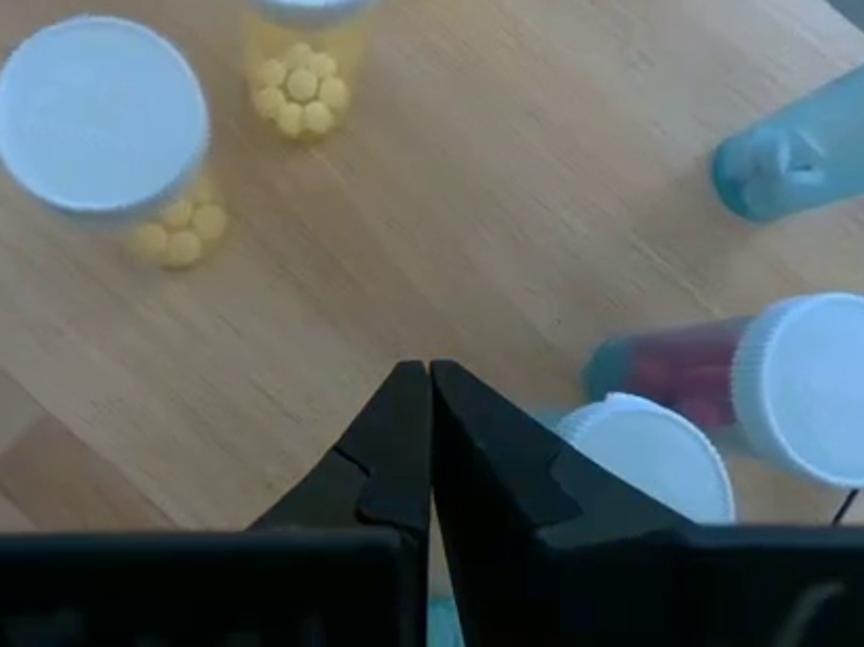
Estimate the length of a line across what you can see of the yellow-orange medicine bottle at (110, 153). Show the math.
True size: about 2.5 cm
Edges: (76, 217), (170, 45)
Apparent size = sqrt((170 - 76)^2 + (217 - 45)^2) = 196 px
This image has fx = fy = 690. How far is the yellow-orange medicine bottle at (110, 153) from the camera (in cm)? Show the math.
Distance = focal length * true size / apparent size = 690 * 2.5 / 196 = 8.8 cm
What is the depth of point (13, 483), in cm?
26.8
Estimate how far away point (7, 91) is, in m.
0.085
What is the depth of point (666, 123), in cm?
16.3
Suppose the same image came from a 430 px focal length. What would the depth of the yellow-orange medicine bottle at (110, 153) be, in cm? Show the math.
Distance = focal length * true size / apparent size = 430 * 2.5 / 196 = 5.5 cm
